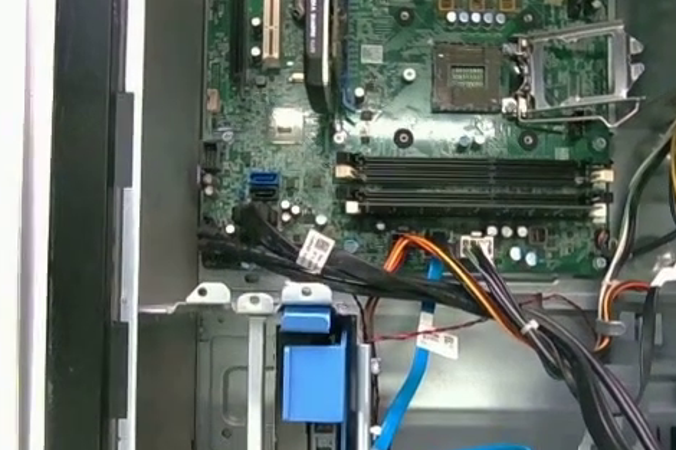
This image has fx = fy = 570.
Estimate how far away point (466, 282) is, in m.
0.288
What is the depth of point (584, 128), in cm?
34.0
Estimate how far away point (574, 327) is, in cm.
34.6
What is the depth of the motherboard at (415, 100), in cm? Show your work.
Actual size ≈ 21.7 cm
Opposite edges: (205, 99), (578, 102)
Size in pixels = sqrt((578 - 205)^2 + (102 - 99)^2) = 373 px
Distance = focal length * actual size / size in pixels = 570 * 21.7 / 373 = 33.2 cm
